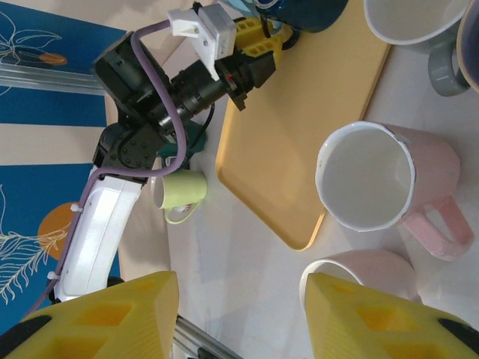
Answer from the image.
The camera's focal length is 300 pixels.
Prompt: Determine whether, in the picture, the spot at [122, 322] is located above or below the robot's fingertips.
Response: below

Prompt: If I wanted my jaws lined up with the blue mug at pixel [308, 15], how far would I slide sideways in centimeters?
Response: 7.9 centimetres right

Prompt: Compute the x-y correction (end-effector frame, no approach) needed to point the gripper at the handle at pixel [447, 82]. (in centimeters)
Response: 13.9 centimetres right and 4.2 centimetres up

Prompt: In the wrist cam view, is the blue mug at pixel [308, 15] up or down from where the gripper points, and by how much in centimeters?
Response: 9.1 centimetres up

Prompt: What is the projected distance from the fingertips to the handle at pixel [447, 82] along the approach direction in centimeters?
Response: 13.8 centimetres

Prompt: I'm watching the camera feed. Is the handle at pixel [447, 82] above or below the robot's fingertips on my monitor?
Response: above

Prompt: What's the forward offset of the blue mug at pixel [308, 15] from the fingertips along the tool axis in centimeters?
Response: 32.5 centimetres

